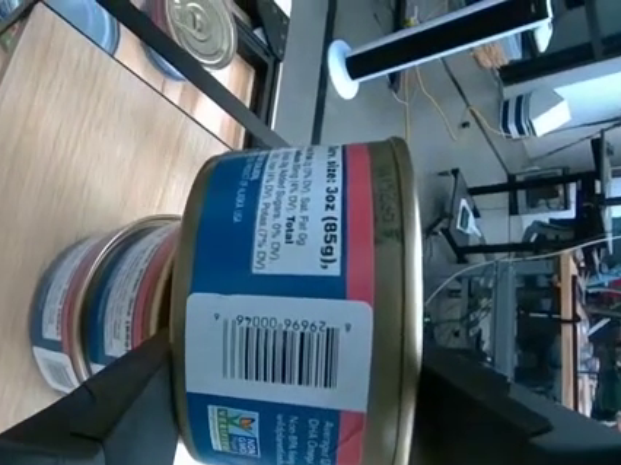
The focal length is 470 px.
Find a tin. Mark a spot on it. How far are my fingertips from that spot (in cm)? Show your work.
Where the fingertips would meet: pixel (289, 342), depth: about 10.9 cm
Tin: pixel (286, 315), depth: about 8.0 cm
Ahead = object depth - fingertip depth = 8.0 - 10.9 = -2.9 cm
Right of the fingertips: about -0.3 cm
Down from the fingertips: about -0.9 cm
Total distance = sqrt(ahead^2 + right^2 + down^2) = sqrt((-2.9)^2 + (-0.3)^2 + (-0.9)^2) = 3.1 cm
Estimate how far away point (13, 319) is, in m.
0.182
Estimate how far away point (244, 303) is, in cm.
8.3
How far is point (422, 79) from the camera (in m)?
3.140
